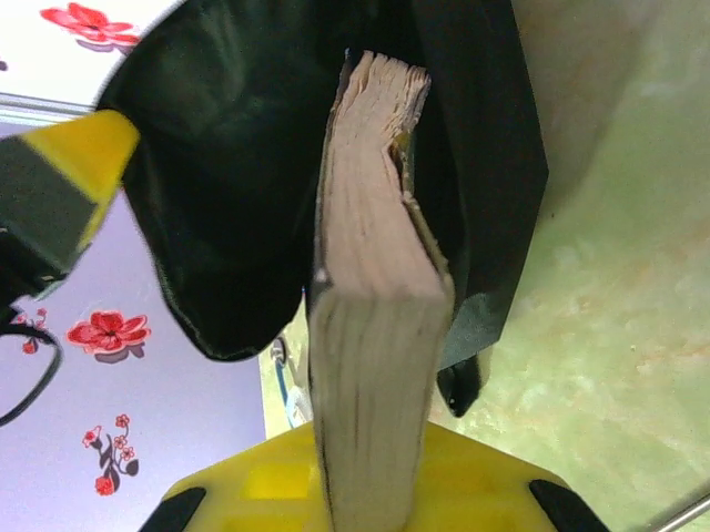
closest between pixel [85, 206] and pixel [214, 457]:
Pixel [85, 206].
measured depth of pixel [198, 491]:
2.5 inches.
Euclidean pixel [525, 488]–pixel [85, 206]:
7.4 inches.
